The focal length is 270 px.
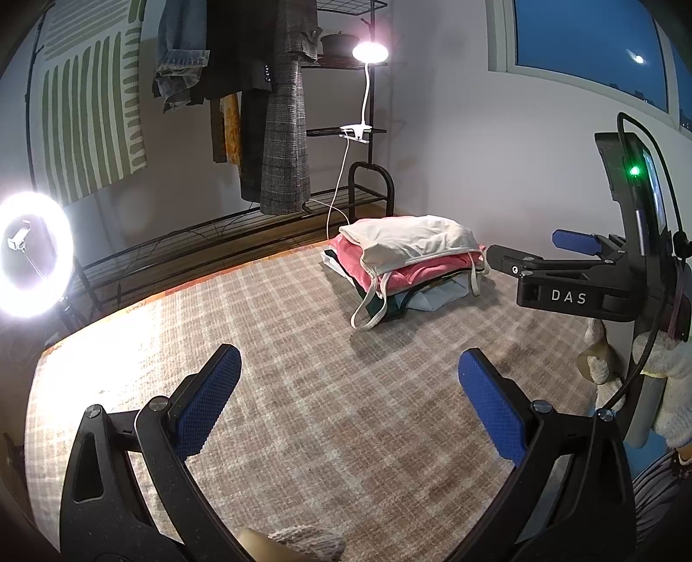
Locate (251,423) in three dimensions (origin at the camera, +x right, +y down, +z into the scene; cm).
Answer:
(-10.7, 16.8, 25.4)

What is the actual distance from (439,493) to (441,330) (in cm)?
23.8

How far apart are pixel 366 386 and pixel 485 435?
0.508ft

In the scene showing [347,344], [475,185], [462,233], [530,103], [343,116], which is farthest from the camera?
[343,116]

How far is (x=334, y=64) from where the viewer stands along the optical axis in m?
0.759

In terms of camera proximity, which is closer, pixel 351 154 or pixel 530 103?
pixel 530 103

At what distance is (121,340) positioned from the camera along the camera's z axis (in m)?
0.336

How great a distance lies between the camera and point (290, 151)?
658 mm

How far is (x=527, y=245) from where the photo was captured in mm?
908

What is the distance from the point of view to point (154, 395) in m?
0.265

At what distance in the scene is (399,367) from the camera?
1.059 feet

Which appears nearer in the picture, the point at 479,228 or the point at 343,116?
the point at 479,228

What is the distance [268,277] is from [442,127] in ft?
3.530

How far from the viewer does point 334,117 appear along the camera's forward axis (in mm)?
1337

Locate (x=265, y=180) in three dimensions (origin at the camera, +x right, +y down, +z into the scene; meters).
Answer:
(-0.230, -0.269, 0.707)

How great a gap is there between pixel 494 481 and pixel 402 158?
4.767ft

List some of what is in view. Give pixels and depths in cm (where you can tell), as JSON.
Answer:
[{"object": "checked rug", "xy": [302, 367], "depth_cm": 32.5}, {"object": "white glove", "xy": [666, 389]}]

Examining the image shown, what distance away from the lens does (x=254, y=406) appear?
0.273 metres
